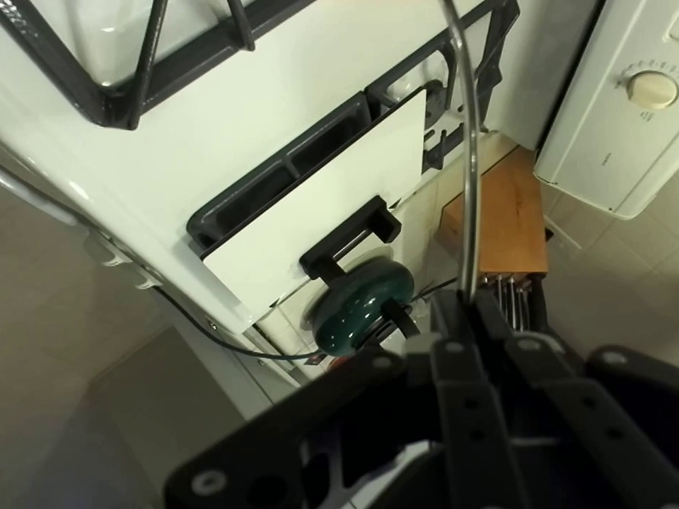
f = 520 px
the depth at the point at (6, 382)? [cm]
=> The point at (6, 382) is at a depth of 222.7 centimeters.
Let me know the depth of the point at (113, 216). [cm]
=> The point at (113, 216) appears at a camera distance of 44.8 centimeters.
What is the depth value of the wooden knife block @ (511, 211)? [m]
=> Looking through the camera, the wooden knife block @ (511, 211) is about 0.957 meters away.
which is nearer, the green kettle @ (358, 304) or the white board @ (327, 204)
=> In this photo, of the green kettle @ (358, 304) and the white board @ (327, 204), the one closer to the camera is the white board.
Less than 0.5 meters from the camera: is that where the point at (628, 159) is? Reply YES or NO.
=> NO
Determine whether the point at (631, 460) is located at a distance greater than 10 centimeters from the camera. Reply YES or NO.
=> NO
